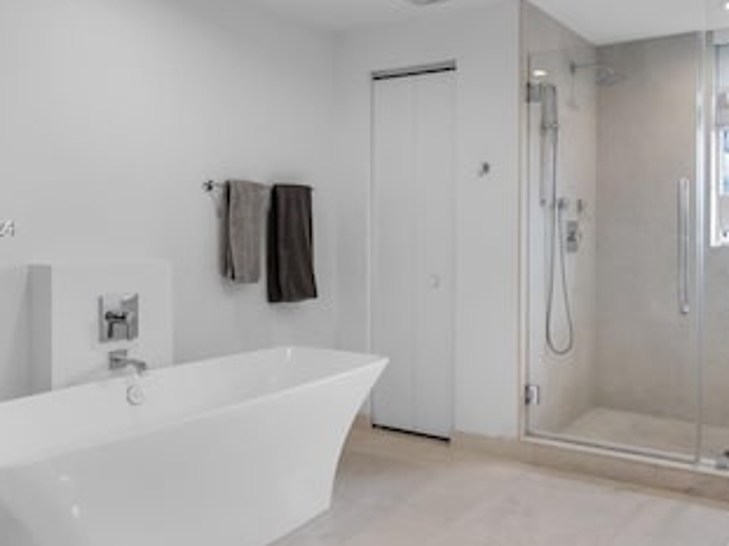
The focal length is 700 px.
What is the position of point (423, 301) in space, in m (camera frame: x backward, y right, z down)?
(-4.28, 0.38, 0.17)

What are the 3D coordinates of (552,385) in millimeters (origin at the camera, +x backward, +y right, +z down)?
(-4069, 1129, 665)

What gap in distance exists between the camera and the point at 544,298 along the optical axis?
403 cm

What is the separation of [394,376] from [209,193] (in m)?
1.60

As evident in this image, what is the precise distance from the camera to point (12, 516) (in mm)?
2329

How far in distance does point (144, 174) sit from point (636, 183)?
2.73 metres

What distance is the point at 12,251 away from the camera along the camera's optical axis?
10.1 ft

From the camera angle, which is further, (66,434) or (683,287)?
(683,287)

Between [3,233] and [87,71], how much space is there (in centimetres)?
80

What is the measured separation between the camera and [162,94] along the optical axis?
3.57 m

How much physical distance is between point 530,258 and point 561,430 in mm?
1033

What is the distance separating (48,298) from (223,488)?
109 centimetres

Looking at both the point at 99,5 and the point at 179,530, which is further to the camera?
the point at 99,5

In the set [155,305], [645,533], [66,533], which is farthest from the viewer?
[155,305]

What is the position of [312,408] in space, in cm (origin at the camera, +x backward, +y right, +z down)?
(-300, -19, 56)

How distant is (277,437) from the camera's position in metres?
2.89

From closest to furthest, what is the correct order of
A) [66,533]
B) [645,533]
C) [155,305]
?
[66,533]
[645,533]
[155,305]

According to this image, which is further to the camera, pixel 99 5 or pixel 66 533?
pixel 99 5

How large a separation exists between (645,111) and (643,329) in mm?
1328

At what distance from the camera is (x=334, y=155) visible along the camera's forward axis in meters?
4.54

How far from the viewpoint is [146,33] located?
349 centimetres

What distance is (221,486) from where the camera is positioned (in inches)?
108

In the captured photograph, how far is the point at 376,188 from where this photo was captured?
4438mm
